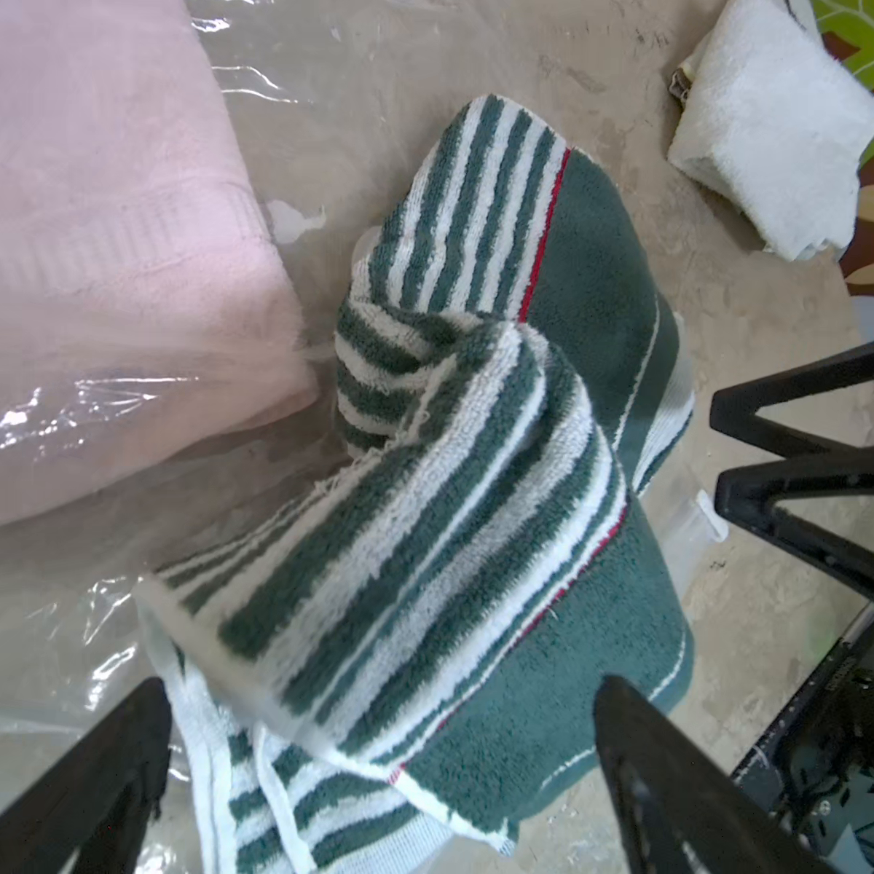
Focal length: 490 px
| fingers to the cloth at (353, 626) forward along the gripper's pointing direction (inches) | 1 |
